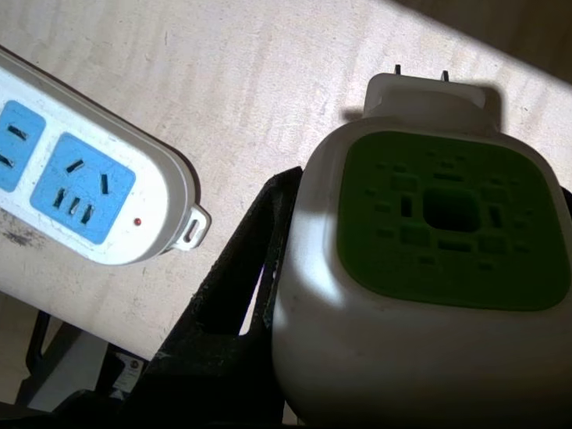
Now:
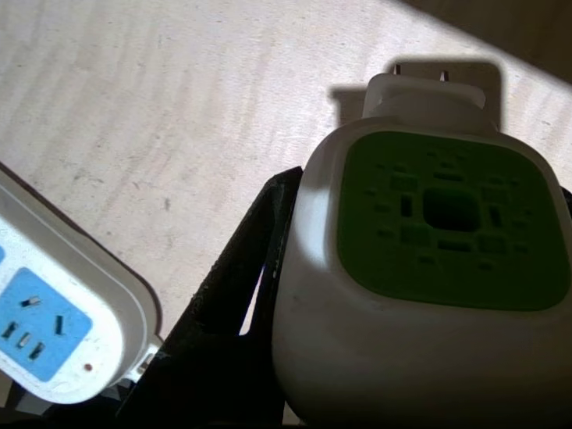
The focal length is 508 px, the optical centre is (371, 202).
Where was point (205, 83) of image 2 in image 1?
[208, 76]
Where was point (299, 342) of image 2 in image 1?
on the gripper
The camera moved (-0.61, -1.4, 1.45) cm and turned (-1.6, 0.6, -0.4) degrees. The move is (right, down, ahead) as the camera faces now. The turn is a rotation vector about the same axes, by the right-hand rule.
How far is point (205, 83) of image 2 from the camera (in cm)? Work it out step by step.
In image 1: (208, 76)
Lens distortion: small
With the camera's turn undone = (208, 76) rotated by (1.6, -0.6, 0.4) degrees = (202, 59)
Parallax in y = 59 - 83 = -24 px
Pixels from centre = 59 - 202 = -143 px
Depth = (focal length * move down - pixels from centre * move ahead) / parallax = (508 * (-1.4) - (-143) * 1.45) / (-24) = (-711.2 - (-207.35)) / (-24) = -503.85 / (-24) = 21.0 cm
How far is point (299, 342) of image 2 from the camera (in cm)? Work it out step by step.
In image 1: it moves with the camera, so can't triangulate
Depth by eye ≈ 7.5 cm
